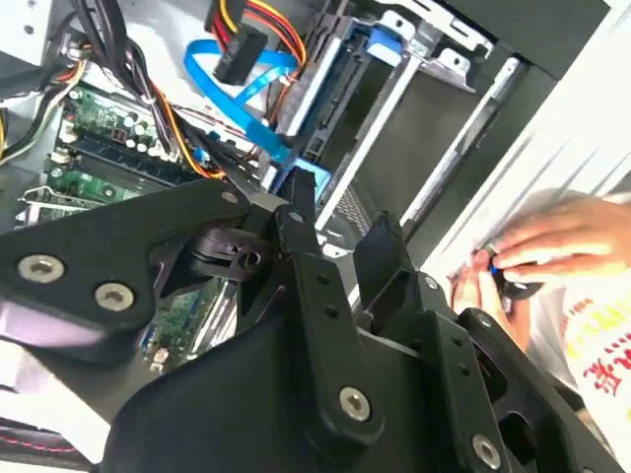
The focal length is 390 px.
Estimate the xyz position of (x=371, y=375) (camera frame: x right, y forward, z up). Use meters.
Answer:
(0.010, 0.070, -0.025)

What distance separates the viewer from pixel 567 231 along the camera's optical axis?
395 millimetres

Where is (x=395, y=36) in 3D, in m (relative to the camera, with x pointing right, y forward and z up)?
(0.040, 0.191, 0.097)

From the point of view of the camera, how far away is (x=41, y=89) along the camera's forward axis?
242mm

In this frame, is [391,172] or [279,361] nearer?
[279,361]

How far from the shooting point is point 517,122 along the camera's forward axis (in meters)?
0.20

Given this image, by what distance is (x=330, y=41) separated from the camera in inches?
7.76

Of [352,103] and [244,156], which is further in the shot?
[244,156]

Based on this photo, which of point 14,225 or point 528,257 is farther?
point 528,257

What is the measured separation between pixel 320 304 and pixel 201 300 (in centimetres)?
32.6

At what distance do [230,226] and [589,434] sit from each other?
3.88 inches

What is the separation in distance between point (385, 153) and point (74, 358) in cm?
29.8

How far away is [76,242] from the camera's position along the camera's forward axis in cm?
7.0

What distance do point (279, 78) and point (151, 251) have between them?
222 millimetres

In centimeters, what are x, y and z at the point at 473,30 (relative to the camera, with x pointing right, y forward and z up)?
(7.4, 17.8, 9.4)

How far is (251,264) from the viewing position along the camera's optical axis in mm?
112

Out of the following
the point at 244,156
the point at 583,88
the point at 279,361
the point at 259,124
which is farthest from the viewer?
the point at 583,88

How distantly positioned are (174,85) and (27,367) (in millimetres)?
315

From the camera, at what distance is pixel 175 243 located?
0.09 meters

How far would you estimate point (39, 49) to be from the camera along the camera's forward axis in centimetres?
16.6

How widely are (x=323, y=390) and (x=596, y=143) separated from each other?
47.9 cm

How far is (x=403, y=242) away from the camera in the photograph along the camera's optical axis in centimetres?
14.1

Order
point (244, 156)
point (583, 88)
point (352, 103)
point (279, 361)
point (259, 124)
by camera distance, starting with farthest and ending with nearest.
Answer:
point (583, 88)
point (244, 156)
point (352, 103)
point (259, 124)
point (279, 361)
